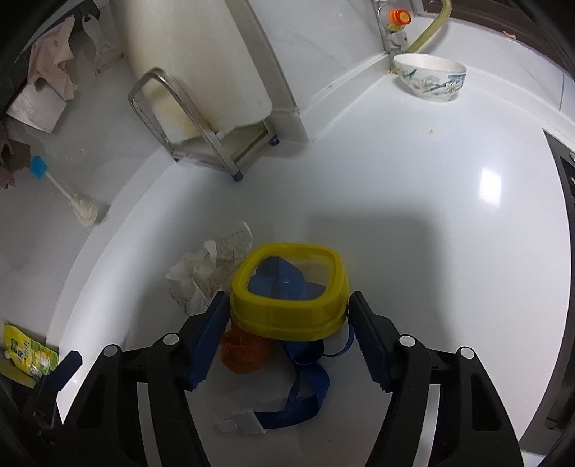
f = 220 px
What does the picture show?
A black two-fingered gripper is at a round container over a white surface, with crumpled paper, a blue strap and a reddish-orange item close by, and a cutting board in a metal rack behind.
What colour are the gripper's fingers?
Black
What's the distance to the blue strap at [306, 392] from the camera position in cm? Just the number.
11.5
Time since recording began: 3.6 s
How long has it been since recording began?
It has been 3.6 seconds since recording began.
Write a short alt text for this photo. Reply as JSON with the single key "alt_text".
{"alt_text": "A black gripper around a yellow-rimmed container above a white counter, with a few small items underneath"}
